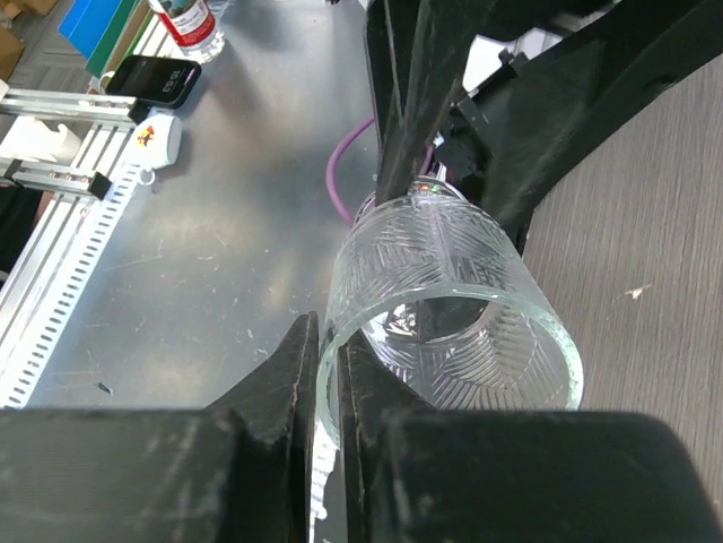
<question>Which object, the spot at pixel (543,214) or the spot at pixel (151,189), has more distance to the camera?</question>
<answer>The spot at pixel (151,189)</answer>
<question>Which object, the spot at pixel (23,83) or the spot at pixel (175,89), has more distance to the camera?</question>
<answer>The spot at pixel (23,83)</answer>
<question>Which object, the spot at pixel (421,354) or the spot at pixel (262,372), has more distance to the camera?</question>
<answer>The spot at pixel (421,354)</answer>
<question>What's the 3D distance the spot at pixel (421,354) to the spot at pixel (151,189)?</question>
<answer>53.7 centimetres</answer>
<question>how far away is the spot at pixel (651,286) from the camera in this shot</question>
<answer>43.7 centimetres</answer>
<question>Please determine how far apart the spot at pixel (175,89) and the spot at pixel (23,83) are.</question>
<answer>199.3 centimetres</answer>
